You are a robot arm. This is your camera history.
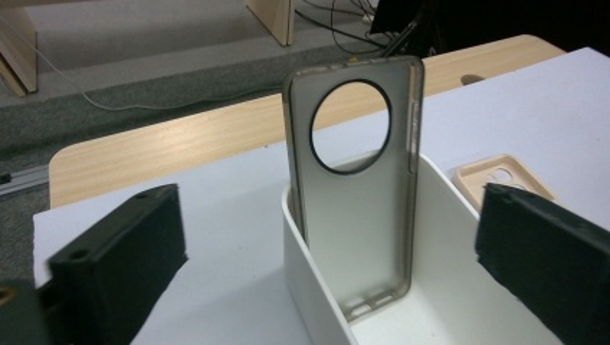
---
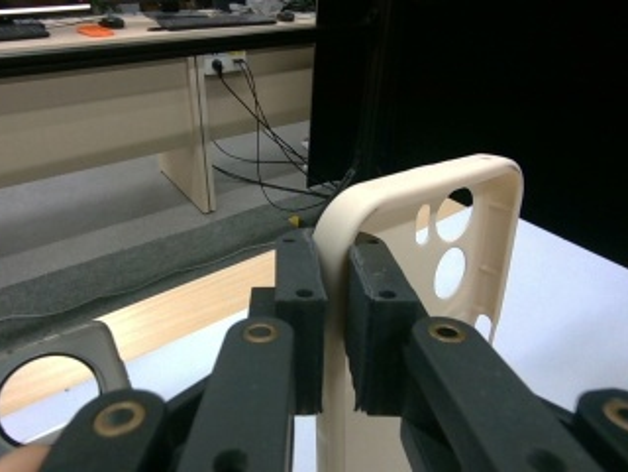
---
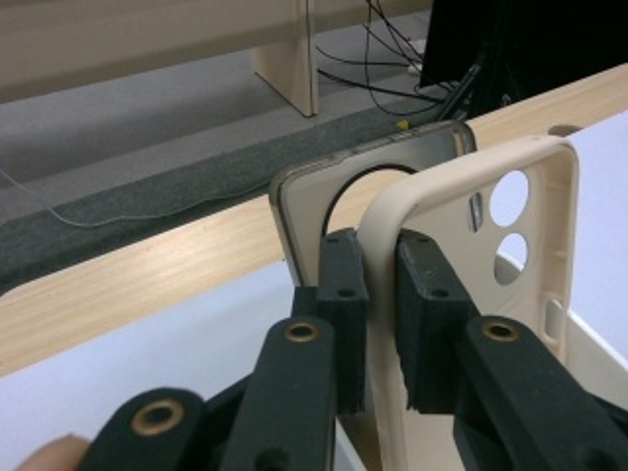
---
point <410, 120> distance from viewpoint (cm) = 171.5
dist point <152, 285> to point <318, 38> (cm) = 228.1
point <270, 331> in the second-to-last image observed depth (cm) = 7.2
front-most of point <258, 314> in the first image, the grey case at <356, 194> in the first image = grey case at <356, 194> in the first image
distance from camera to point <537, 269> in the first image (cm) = 7.2
